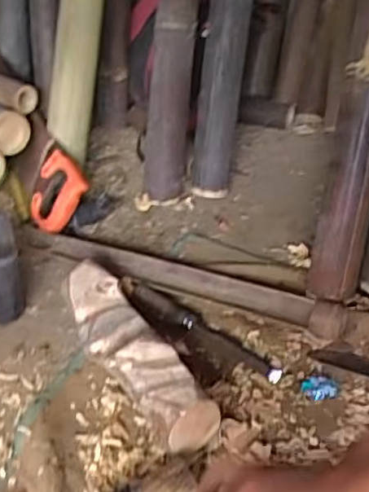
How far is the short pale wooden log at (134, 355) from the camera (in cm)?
77.6
